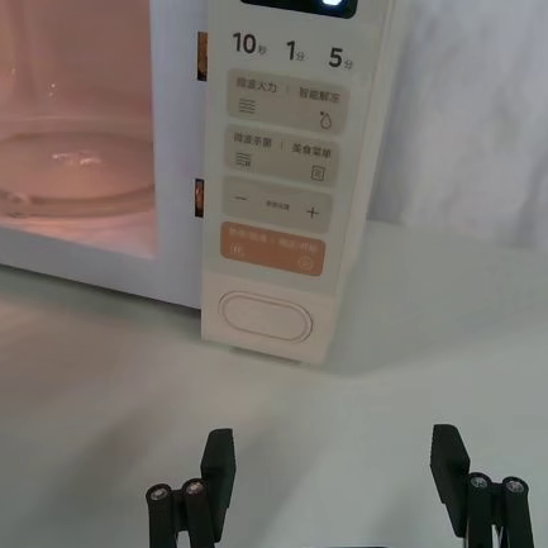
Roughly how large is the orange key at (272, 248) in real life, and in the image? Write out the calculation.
True size: about 5.8 cm
Opposite edges: (220, 238), (323, 259)
Apparent size = sqrt((323 - 220)^2 + (259 - 238)^2) = 105 px
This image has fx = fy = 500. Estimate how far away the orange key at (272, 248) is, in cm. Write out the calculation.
Distance from the camera = focal length * true size / apparent size = 500 * 5.8 / 105 = 27.6 cm
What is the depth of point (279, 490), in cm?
24.8
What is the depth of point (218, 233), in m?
0.276
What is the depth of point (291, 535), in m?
0.229
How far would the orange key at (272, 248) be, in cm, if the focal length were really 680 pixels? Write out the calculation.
Distance from the camera = focal length * true size / apparent size = 680 * 5.8 / 105 = 37.6 cm
